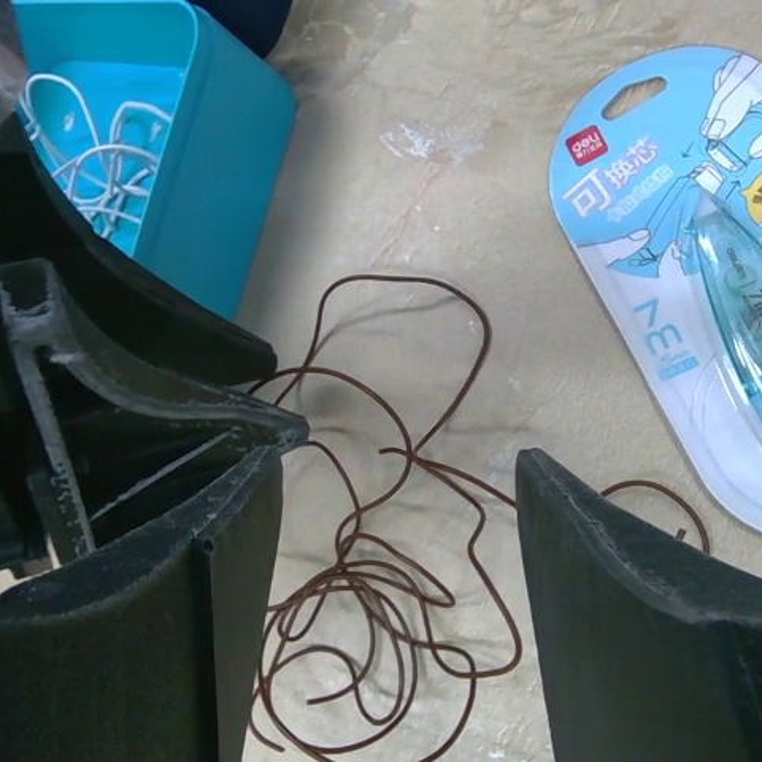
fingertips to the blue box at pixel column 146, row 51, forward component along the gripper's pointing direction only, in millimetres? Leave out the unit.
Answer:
251
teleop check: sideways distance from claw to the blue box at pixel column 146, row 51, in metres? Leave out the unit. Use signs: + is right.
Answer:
-0.122
